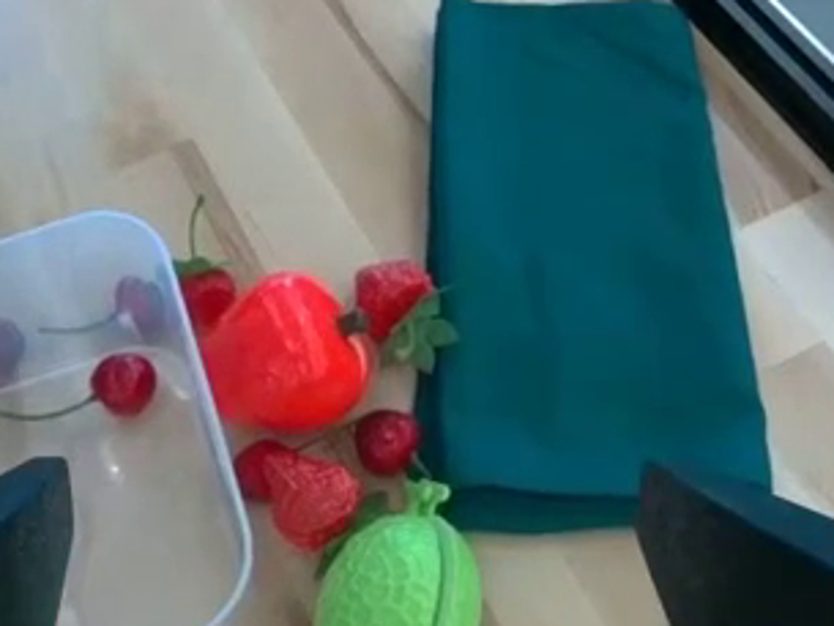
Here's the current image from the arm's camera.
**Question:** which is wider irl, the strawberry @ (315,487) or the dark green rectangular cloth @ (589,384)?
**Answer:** The dark green rectangular cloth

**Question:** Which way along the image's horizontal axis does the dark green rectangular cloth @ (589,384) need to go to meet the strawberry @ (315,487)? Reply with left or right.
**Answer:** Left

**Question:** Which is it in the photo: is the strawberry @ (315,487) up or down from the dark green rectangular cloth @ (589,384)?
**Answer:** Down

